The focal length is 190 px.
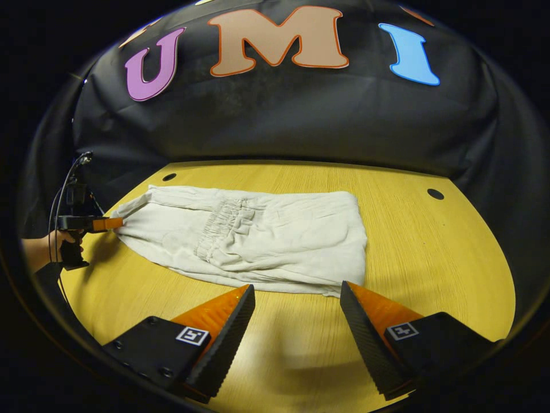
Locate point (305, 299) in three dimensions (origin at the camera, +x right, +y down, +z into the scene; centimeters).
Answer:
(3.8, 14.0, 21.4)

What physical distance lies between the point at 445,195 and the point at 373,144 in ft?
0.899

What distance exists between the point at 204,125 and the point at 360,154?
494 mm

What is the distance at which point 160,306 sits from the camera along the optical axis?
0.205 meters

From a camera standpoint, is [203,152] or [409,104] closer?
[409,104]

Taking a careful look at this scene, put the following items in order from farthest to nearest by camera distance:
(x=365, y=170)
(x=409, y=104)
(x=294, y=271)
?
(x=365, y=170), (x=409, y=104), (x=294, y=271)

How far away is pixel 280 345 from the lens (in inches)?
6.30

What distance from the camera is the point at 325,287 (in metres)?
0.209

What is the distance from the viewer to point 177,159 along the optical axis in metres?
0.643

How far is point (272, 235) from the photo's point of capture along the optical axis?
300mm

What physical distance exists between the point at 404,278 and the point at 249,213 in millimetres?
292

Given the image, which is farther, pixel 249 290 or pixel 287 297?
pixel 287 297

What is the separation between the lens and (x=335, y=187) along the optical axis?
435 millimetres

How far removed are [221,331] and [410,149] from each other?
607 millimetres

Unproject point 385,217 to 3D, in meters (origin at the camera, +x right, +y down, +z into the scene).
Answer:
(0.223, 0.024, 0.325)

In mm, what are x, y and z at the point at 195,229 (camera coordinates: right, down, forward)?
(-157, 50, 337)

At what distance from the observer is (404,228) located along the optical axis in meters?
0.291

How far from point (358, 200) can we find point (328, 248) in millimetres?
204

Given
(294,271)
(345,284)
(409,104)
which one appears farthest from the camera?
(409,104)

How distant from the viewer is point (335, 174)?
1.625 ft

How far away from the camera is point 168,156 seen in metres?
0.618

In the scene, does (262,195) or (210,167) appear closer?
(262,195)

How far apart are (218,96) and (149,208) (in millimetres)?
406
